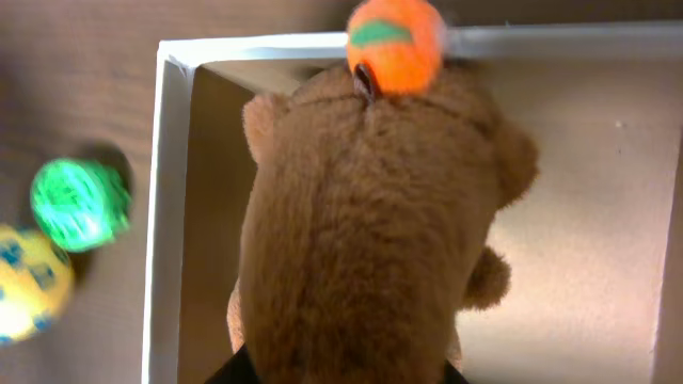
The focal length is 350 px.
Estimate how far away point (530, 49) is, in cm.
11.7
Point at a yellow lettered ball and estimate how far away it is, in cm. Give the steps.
Position in the image: (36, 272)
Edges: (36, 232), (36, 332)
Apparent size = 332 - 232 = 100 px
Real size ~ 5.8 cm
Depth = focal length * real size / apparent size = 350 * 5.8 / 100 = 20.3 cm
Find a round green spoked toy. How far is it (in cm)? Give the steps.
Position in the image: (79, 195)
Edges: (80, 160), (80, 251)
Apparent size = 251 - 160 = 91 px
Real size ~ 5.4 cm
Depth = focal length * real size / apparent size = 350 * 5.4 / 91 = 20.8 cm
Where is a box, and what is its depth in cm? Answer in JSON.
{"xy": [593, 304], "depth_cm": 16.6}
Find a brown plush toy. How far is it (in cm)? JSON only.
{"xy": [392, 171], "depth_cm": 8.2}
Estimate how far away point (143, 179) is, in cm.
22.1
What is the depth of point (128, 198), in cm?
21.8
